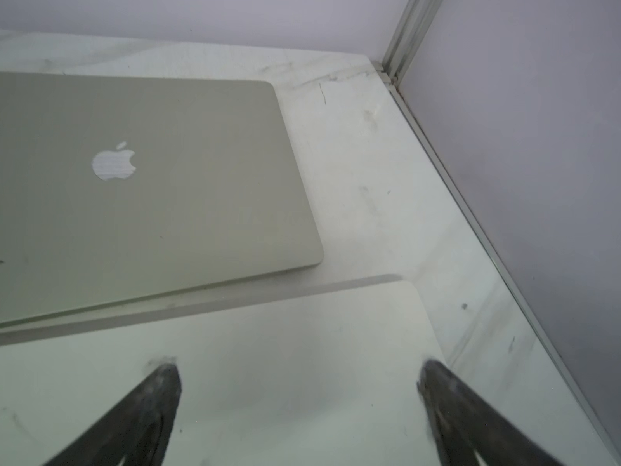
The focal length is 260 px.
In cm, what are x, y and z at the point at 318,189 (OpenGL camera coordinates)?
(0.7, 4.1, -26.3)

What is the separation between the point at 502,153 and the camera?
0.320m

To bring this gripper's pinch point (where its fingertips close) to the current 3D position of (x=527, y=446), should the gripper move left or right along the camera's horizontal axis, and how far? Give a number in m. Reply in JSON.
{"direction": "right", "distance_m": 0.053}

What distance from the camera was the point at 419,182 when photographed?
30.9 centimetres

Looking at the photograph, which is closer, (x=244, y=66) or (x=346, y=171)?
(x=346, y=171)

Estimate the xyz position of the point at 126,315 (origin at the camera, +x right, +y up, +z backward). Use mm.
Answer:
(-119, -50, -163)

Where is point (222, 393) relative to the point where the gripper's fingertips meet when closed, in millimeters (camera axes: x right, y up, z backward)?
(-49, -41, -60)

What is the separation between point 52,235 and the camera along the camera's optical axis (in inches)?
6.64

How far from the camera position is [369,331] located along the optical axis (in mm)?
200

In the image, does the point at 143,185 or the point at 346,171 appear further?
the point at 346,171

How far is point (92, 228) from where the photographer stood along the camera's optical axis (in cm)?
17.8

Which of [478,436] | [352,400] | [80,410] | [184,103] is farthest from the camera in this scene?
[184,103]

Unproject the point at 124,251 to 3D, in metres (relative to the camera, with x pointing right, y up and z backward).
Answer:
(-0.131, -0.012, -0.176)

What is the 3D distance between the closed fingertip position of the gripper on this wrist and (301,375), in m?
0.086

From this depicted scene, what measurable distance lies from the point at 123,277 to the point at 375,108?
34.4 cm

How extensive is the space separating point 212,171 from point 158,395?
18.1cm

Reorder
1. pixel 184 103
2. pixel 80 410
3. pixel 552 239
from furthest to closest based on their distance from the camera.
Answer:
pixel 552 239 → pixel 184 103 → pixel 80 410

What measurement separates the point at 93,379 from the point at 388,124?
373mm

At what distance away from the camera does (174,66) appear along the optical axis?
0.304 metres

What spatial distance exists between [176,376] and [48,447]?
0.102 meters

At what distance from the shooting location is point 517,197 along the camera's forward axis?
30.9 cm

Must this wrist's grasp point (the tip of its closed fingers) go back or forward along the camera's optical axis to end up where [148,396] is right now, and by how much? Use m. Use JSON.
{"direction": "back", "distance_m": 0.019}

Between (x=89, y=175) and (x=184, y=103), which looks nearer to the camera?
(x=89, y=175)

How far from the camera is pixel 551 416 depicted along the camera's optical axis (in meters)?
0.214

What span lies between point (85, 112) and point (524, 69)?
441 millimetres

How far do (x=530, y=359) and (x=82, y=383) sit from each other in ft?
1.073

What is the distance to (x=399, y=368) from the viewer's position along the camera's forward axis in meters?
0.193
